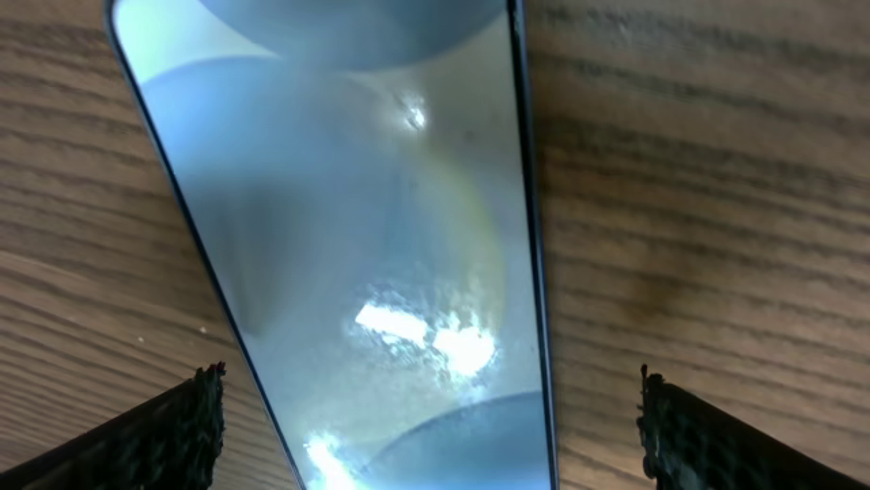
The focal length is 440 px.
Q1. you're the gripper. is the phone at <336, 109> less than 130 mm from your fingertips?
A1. Yes.

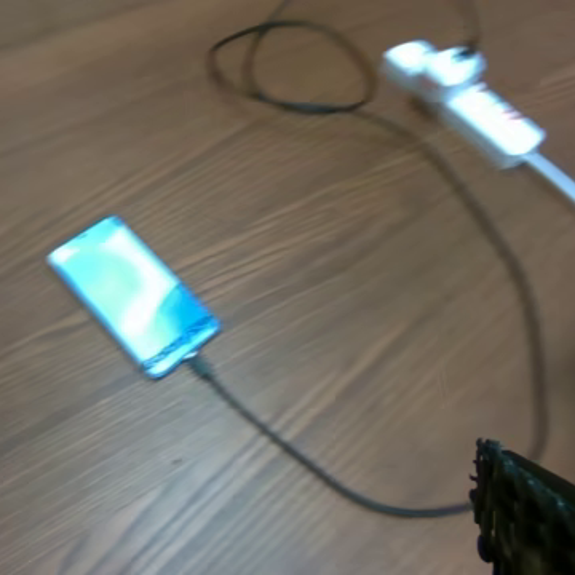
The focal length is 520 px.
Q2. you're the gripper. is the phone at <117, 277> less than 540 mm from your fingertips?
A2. Yes.

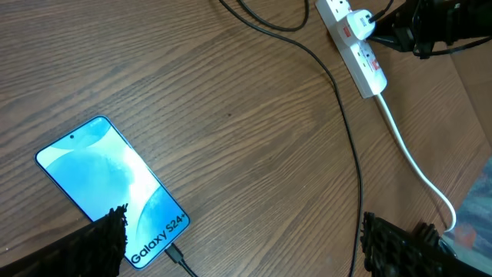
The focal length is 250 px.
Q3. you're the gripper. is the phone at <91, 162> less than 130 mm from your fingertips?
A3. No.

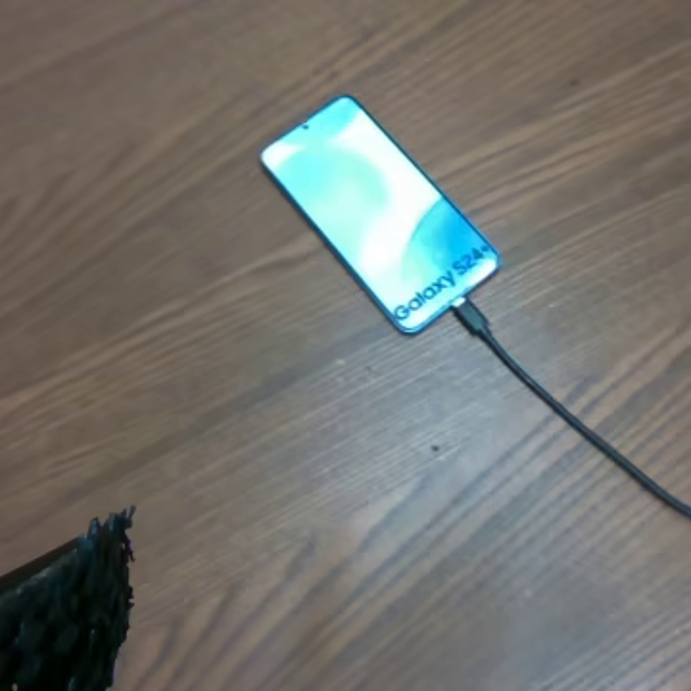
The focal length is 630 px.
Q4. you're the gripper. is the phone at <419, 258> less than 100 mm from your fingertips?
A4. No.

